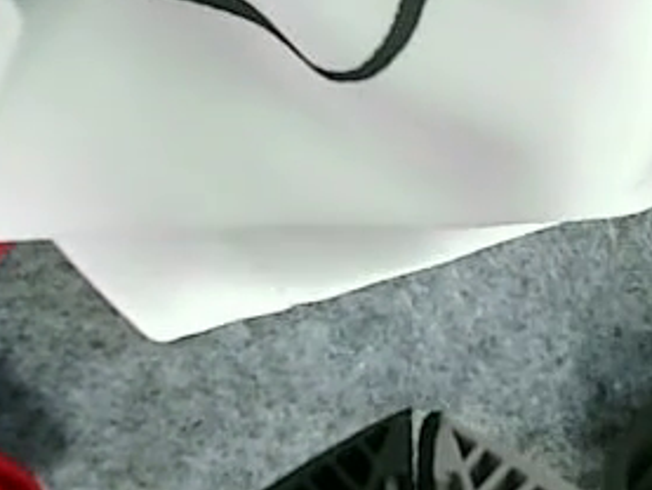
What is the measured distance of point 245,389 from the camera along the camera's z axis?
154 millimetres

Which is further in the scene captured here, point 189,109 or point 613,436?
point 613,436

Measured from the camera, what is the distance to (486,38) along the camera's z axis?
0.129m

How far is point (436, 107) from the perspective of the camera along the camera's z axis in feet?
0.419

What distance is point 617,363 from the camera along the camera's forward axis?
0.168 metres

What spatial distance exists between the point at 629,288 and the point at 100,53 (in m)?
0.090

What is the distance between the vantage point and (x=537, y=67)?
0.432 feet

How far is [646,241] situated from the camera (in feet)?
0.552

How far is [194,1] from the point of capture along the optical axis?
12.6cm

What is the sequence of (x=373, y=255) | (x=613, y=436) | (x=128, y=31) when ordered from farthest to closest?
(x=613, y=436), (x=373, y=255), (x=128, y=31)

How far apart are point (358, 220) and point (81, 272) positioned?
3.4 cm

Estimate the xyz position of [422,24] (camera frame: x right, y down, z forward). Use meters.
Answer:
(0.011, -0.026, 0.125)

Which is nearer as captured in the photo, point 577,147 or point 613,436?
point 577,147

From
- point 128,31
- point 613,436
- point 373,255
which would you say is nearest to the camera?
point 128,31

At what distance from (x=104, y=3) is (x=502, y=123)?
48mm

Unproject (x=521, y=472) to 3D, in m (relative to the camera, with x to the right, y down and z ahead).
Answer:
(0.021, 0.025, 0.113)

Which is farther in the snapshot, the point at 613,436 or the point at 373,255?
the point at 613,436

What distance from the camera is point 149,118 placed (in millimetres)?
127

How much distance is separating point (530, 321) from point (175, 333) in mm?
56

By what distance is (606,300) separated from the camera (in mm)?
167

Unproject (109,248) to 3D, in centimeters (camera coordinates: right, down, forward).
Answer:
(-2.6, 0.1, 13.3)

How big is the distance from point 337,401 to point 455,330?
21 millimetres

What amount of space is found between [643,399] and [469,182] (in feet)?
0.191
